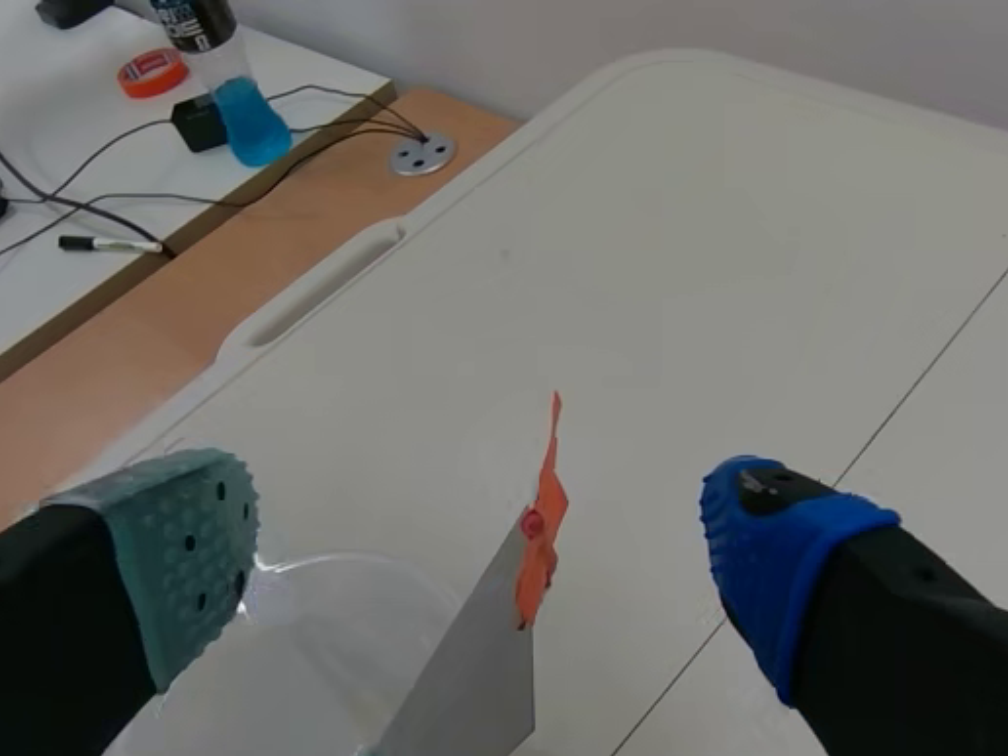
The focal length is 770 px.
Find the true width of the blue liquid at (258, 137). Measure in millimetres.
Roughly 57 mm
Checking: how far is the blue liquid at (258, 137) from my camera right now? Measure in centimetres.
Roughly 85.4 cm
